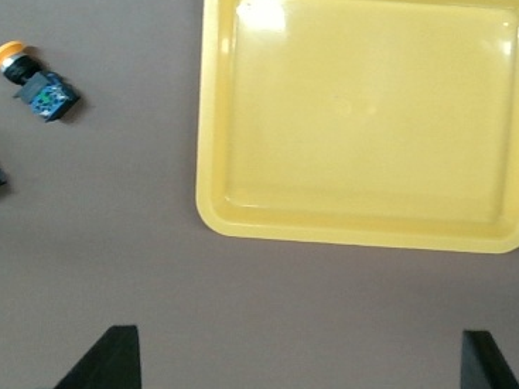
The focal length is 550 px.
### Is the yellow tray at [376, 105] less than 300 mm from the gripper's fingertips? Format: JSON
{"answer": false}

